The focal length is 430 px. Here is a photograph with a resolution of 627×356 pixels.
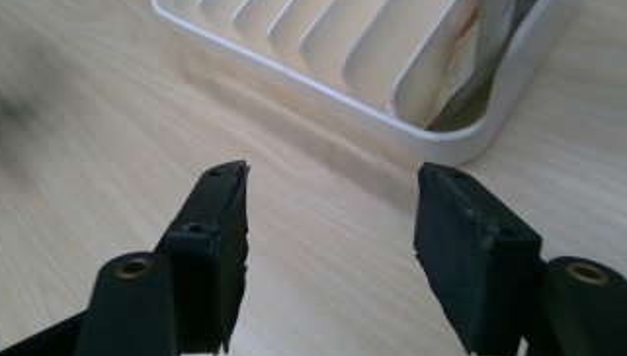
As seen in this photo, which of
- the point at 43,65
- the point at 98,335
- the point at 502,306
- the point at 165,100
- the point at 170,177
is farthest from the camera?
the point at 43,65

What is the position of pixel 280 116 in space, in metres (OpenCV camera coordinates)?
(-0.021, -0.038, 0.263)

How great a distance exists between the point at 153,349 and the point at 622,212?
0.206 m

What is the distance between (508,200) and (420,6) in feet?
0.344

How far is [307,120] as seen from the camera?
25.5 cm

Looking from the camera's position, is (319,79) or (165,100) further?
(165,100)

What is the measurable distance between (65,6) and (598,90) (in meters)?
0.431

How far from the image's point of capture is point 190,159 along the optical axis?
0.894 ft

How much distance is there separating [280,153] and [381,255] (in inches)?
3.33

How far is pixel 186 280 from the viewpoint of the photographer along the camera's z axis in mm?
71

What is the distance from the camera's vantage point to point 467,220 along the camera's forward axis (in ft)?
0.262

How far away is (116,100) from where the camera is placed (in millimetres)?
315

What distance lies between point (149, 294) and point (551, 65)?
0.230 meters

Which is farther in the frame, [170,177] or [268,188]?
[170,177]

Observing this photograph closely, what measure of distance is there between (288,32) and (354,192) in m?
0.091

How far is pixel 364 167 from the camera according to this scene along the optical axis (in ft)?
0.768

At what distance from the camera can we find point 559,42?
22.6 centimetres

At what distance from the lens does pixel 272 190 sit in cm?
24.6

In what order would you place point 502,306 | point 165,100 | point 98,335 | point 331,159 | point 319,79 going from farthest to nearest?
point 165,100
point 331,159
point 319,79
point 502,306
point 98,335

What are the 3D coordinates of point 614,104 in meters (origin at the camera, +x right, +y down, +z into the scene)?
(0.142, -0.035, 0.207)

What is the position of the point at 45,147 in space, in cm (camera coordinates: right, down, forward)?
(-21.1, -2.4, 32.2)

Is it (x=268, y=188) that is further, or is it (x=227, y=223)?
(x=268, y=188)

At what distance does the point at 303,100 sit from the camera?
262mm
